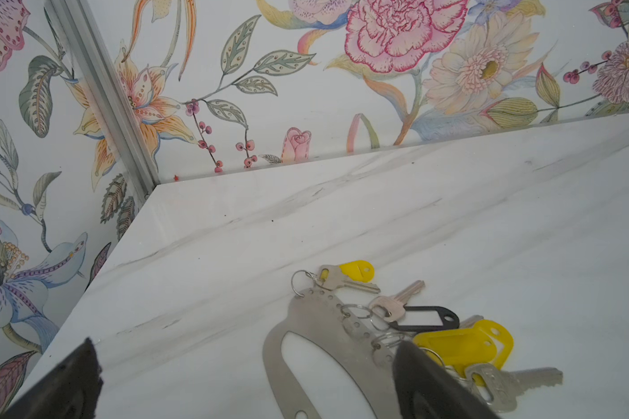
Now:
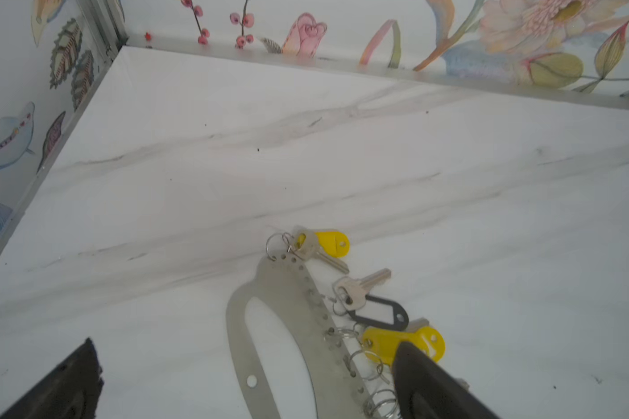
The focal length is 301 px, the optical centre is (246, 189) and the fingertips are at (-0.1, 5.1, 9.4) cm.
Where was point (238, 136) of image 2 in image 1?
[254, 216]
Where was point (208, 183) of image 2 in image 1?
[232, 253]
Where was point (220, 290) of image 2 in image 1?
[254, 335]
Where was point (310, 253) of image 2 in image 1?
[337, 283]
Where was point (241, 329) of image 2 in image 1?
[280, 366]
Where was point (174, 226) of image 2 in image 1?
[205, 292]
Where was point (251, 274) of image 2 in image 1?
[283, 314]
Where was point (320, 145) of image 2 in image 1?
[326, 205]
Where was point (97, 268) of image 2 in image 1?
[133, 341]
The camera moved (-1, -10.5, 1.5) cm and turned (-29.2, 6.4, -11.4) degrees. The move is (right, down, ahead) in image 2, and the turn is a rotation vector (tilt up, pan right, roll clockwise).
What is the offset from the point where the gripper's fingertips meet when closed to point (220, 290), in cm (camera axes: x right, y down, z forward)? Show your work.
Same point in image 1: (254, 335)
Lens distortion: small
With the camera's turn undone = (254, 335) rotated by (29.2, -6.4, 11.4) degrees = (209, 168)
Shift in y = 168 - 290 = -122 px
Pixels from centre = 168 - 189 = -21 px
Depth = (focal length × move down - pixels from centre × move ahead) / shift = (301 × (-10.5) - (-21) × 1.5) / (-122) = (-3160.5 - (-31.5)) / (-122) = -3129 / (-122) = 25.6 cm
Right of the camera ≈ -2.2 cm
Down from the camera ≈ 8.1 cm
Offset = (right, down, depth) - fingertips = (-2.2, 8.1, 25.6) - (-0.1, 5.1, 9.4) = (-2.1, 3.0, 16.2) cm
Is that point where the fingertips would close? no
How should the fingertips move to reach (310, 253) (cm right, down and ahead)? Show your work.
Same point in image 1: (337, 283)
Lens distortion: small
With the camera's turn undone = (337, 283) rotated by (29.2, -6.4, 11.4) degrees = (294, 138)
Shift in y = 138 - 253 = -115 px
Pixels from centre = 138 - 189 = -51 px
Depth = (focal length × move down - pixels from centre × move ahead) / shift = (301 × (-10.5) - (-51) × 1.5) / (-115) = (-3160.5 - (-76.5)) / (-115) = -3084 / (-115) = 26.8 cm
Right of the camera ≈ 5.7 cm
Down from the camera ≈ 5.3 cm
Offset = (right, down, depth) - fingertips = (5.7, 5.3, 26.8) - (-0.1, 5.1, 9.4) = (5.8, 0.2, 17.4) cm
Is that point where the fingertips would close? no
